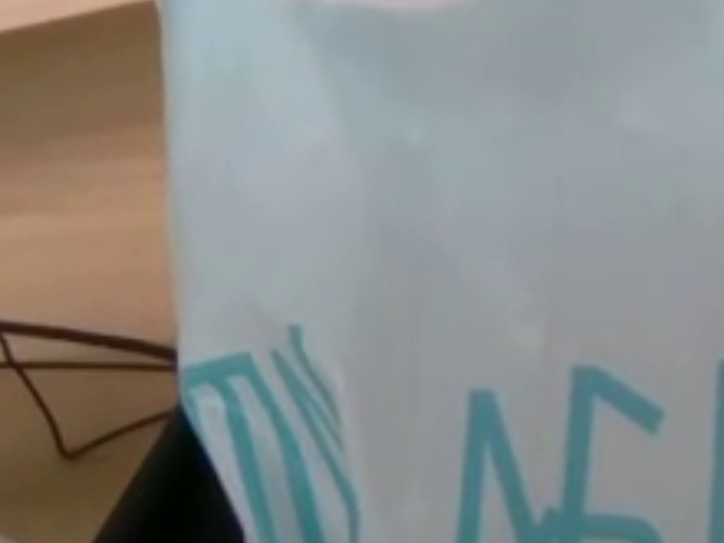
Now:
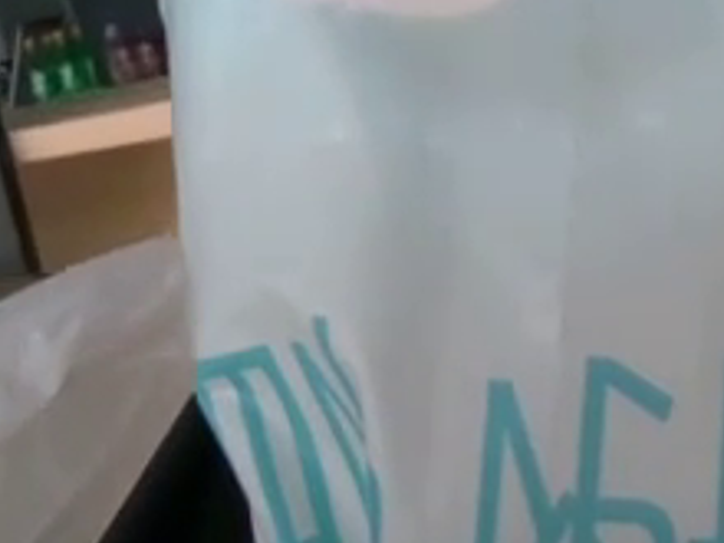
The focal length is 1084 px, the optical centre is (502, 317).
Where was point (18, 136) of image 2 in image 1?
out of view
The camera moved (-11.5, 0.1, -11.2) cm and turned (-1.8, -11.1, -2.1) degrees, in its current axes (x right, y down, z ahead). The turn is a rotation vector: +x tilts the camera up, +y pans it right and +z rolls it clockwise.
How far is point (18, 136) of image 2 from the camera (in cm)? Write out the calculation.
In image 1: out of view, so can't triangulate
Depth by eye ≈ 61.3 cm
